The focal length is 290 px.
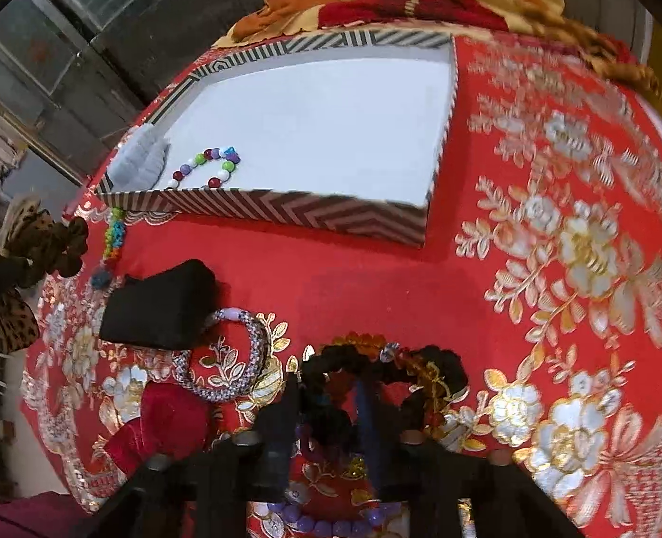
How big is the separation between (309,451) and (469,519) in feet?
0.279

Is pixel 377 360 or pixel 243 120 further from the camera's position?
pixel 243 120

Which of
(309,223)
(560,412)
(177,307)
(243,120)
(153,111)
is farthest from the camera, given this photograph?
(153,111)

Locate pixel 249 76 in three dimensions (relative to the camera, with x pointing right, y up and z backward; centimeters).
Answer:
(-9.9, 25.0, -30.4)

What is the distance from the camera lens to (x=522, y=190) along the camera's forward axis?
5.91 inches

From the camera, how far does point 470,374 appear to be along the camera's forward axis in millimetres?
117

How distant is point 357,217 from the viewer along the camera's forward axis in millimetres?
141

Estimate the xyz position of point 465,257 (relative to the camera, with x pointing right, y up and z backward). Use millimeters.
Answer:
(70, 7, -142)

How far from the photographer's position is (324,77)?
9.88 inches

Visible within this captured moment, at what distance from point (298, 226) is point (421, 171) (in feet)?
0.273

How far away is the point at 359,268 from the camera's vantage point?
0.155 meters

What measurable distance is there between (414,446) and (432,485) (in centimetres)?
1.7

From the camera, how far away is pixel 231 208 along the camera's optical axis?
0.175 m

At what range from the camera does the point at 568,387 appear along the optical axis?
0.099 meters

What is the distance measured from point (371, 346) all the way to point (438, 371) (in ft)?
0.107

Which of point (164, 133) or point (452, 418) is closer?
point (452, 418)

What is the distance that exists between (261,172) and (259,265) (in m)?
0.077

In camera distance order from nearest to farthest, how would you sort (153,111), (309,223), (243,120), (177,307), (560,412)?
1. (560,412)
2. (177,307)
3. (309,223)
4. (243,120)
5. (153,111)

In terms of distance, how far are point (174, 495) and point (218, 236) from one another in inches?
6.58

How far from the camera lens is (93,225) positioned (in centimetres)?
27.9

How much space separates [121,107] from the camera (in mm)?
884

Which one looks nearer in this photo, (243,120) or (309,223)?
(309,223)

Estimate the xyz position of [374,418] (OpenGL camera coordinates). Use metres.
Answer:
(0.014, -0.048, -0.085)
